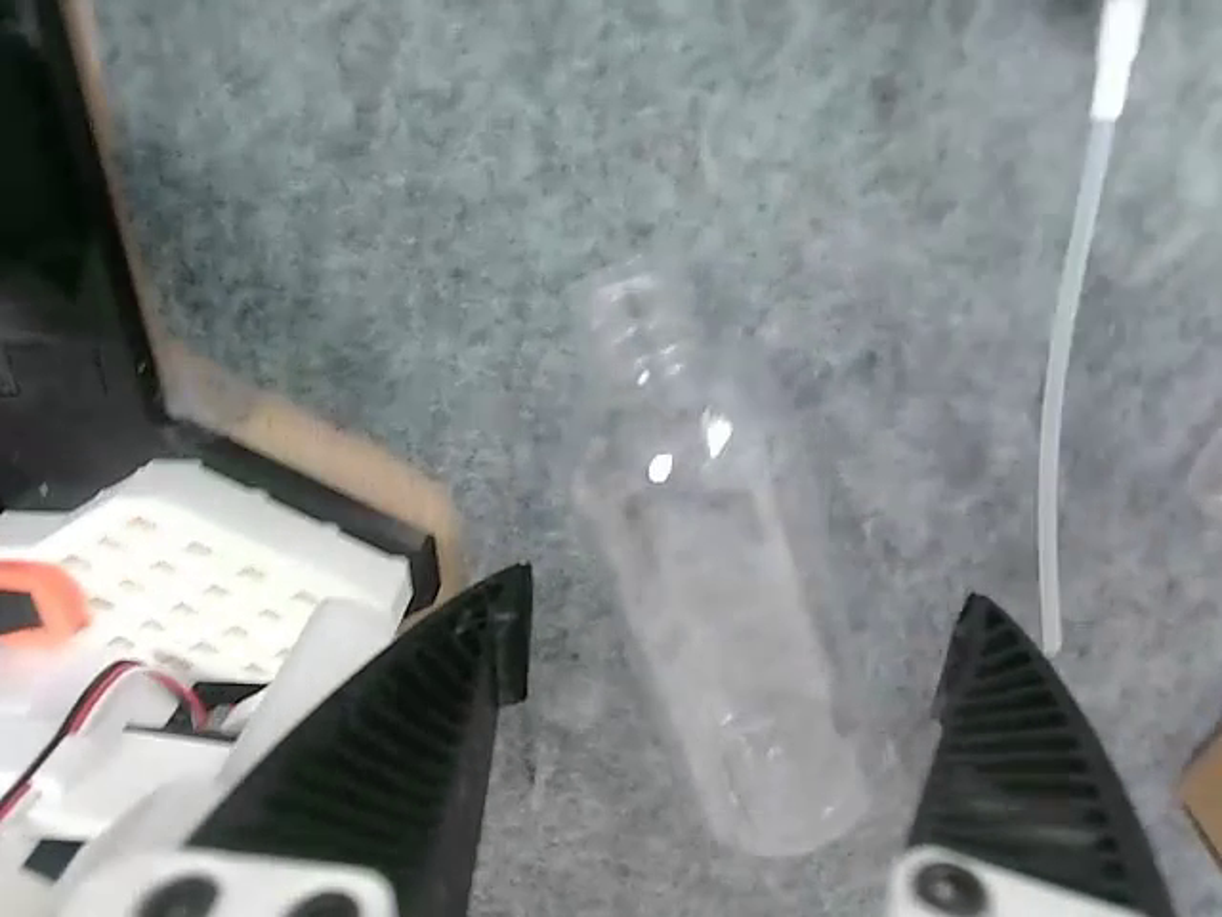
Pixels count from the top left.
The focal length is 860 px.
When the wrist drifts left in the image from above the thin tube, is it going toward or away from the bottle at x=673, y=488?
Answer:
toward
Of the left or right border of the picture, which does the thin tube sit away from?
Answer:
left
